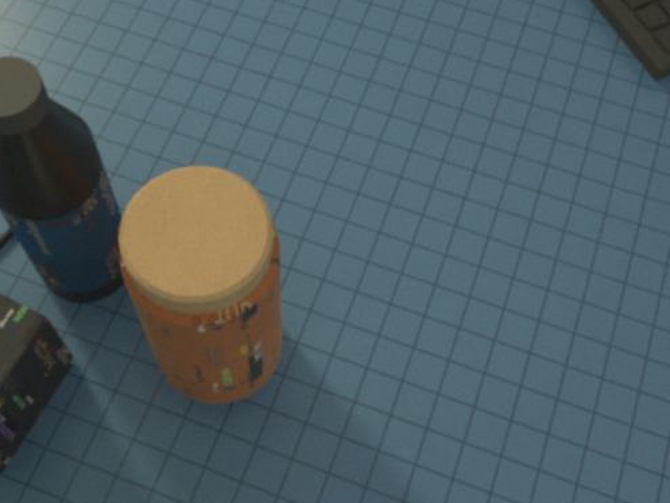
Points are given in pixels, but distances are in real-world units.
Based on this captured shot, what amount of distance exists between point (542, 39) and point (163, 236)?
13.22 inches

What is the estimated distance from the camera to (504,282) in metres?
0.51

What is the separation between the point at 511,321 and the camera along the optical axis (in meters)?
0.50

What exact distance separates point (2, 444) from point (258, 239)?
0.597 ft

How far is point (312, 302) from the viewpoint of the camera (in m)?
0.50

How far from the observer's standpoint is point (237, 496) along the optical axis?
448mm

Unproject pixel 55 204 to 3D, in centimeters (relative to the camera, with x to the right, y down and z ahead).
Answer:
(-12.5, -2.1, 39.3)

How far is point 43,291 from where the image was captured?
491 millimetres

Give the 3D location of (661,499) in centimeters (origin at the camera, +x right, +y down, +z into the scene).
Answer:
(16.6, 12.6, 45.8)

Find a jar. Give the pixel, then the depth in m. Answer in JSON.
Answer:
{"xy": [205, 281], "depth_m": 0.348}

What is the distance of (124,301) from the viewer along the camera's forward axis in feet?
1.61

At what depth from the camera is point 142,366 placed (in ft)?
1.56

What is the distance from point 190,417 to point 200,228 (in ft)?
0.48

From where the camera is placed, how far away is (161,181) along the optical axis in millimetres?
367

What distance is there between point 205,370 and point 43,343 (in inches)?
3.27
